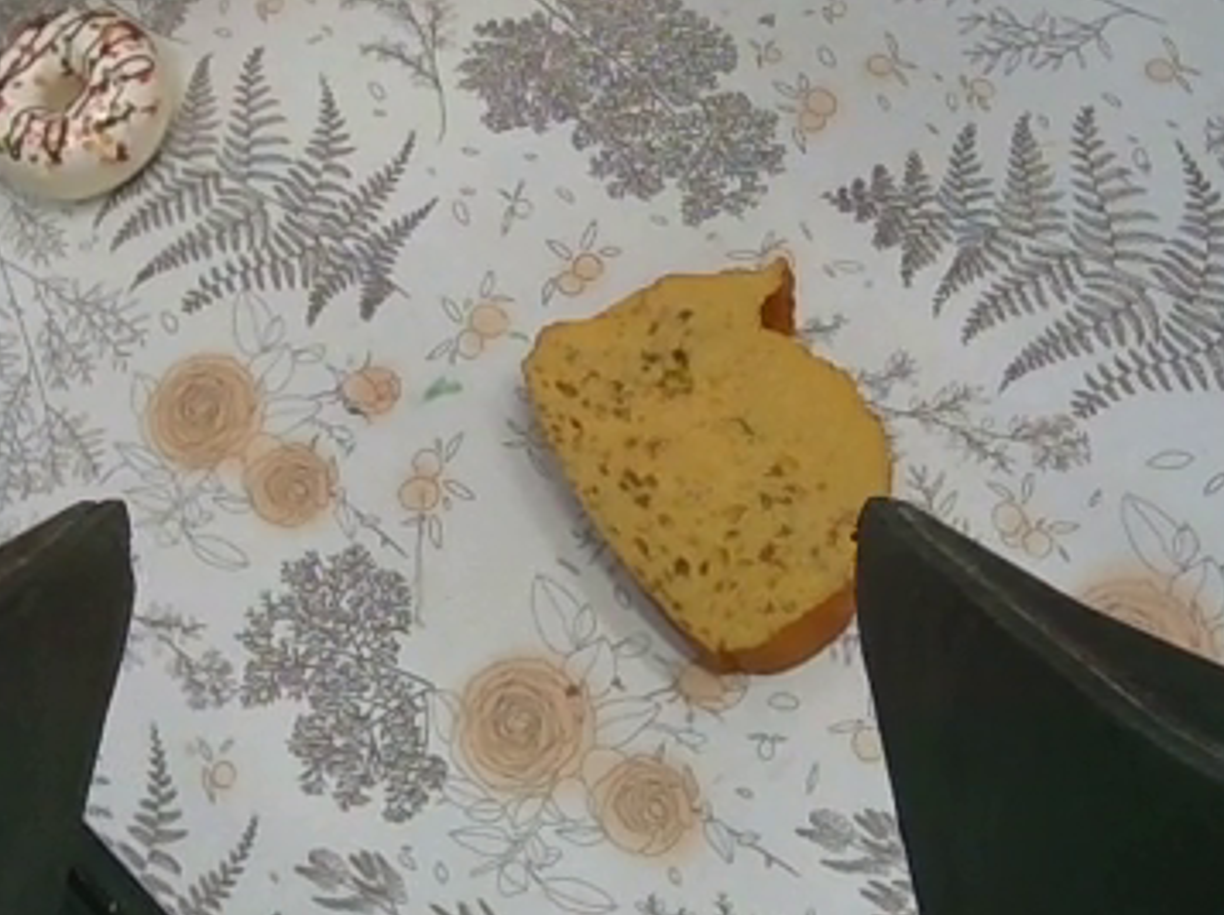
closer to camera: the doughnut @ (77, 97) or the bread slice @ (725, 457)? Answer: The bread slice.
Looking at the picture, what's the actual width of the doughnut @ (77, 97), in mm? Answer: Roughly 68 mm.
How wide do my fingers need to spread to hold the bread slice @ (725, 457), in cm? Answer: Roughly 8.4 cm.
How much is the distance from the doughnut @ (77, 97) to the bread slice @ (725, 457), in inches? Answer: Roughly 10.2 in.
